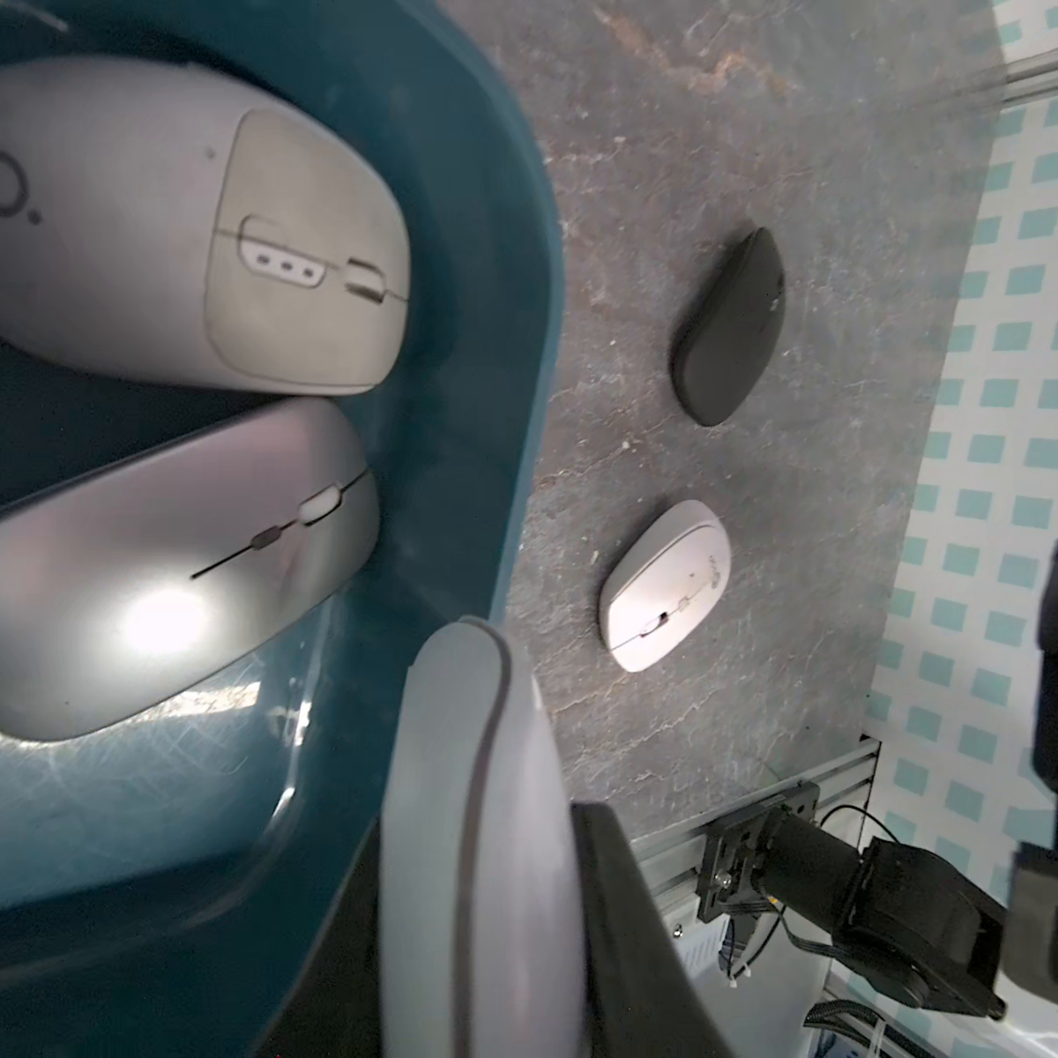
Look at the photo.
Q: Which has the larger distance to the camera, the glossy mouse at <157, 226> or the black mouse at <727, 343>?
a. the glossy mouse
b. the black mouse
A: b
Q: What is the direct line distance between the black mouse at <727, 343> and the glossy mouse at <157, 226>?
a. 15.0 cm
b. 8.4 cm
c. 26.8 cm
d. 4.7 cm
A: c
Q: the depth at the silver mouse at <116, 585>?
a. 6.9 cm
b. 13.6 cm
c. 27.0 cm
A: b
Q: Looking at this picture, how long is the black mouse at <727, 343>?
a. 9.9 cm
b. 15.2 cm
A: a
